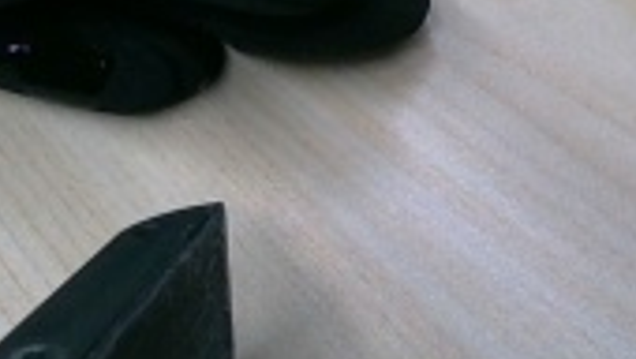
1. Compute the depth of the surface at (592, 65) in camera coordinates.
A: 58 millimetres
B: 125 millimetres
B
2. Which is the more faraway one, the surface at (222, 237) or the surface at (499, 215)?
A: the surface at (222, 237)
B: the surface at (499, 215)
B
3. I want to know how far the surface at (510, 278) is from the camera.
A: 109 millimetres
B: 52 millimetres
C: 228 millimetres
A
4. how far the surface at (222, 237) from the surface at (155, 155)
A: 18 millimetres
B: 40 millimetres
B
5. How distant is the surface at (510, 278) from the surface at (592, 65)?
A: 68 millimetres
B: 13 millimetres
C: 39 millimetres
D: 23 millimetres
C
